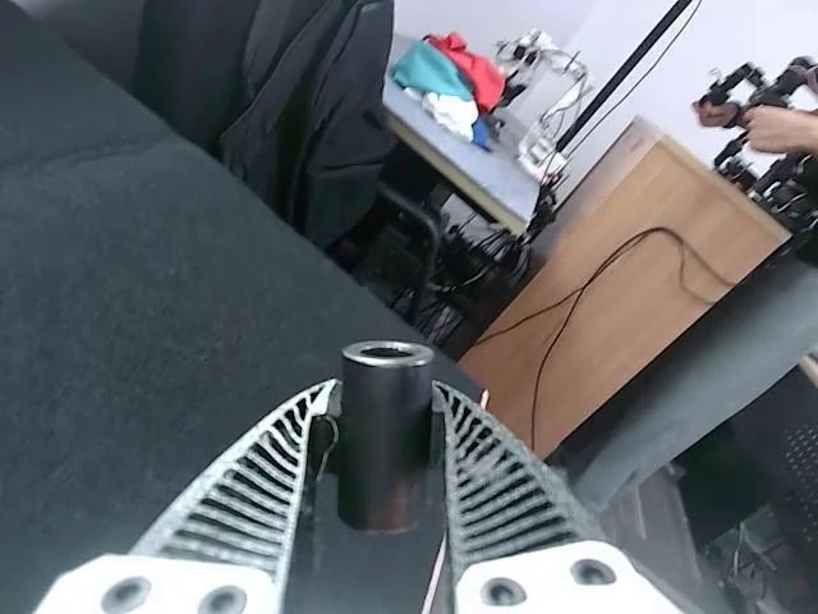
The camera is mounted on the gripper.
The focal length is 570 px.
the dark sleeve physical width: 2 cm
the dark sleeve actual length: 4 cm
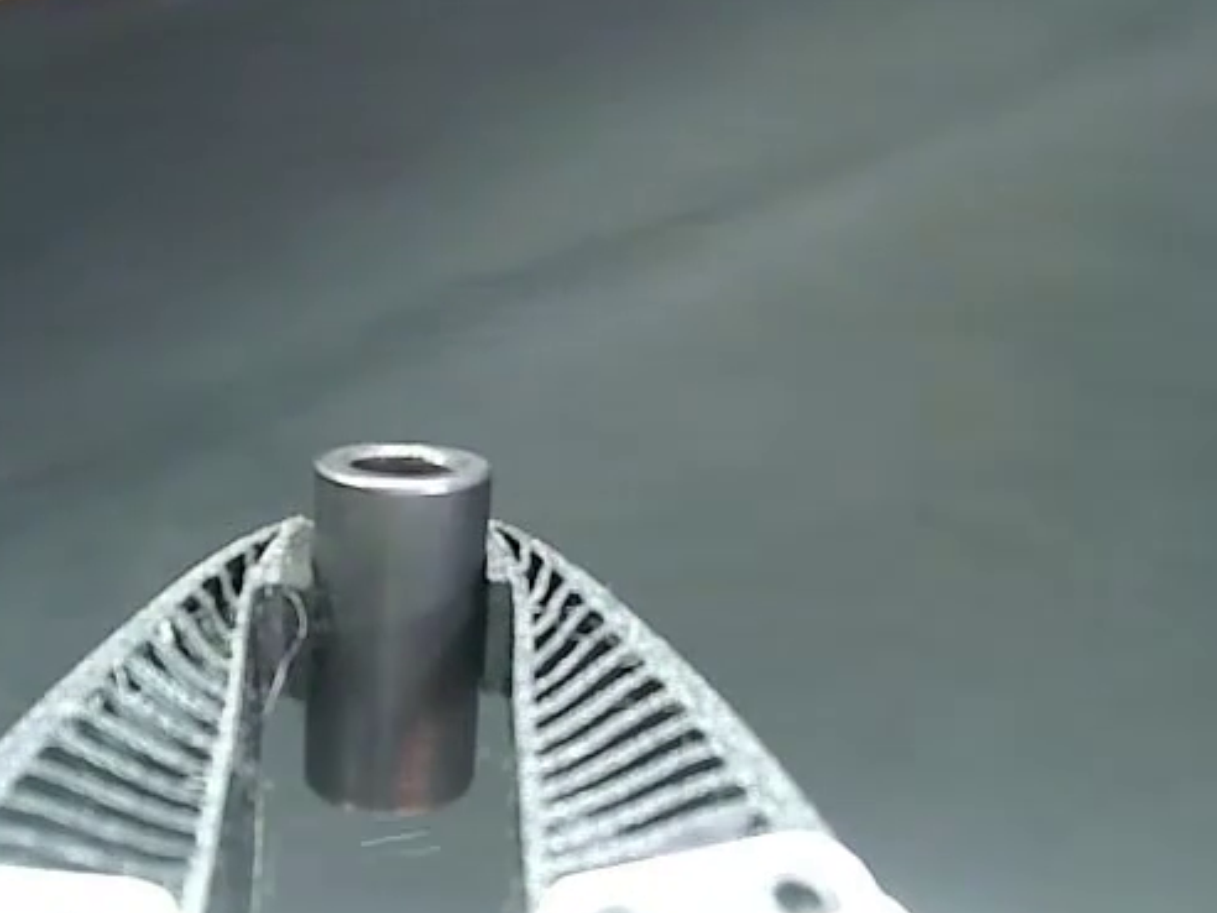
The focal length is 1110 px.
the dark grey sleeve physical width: 2 cm
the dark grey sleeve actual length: 4 cm
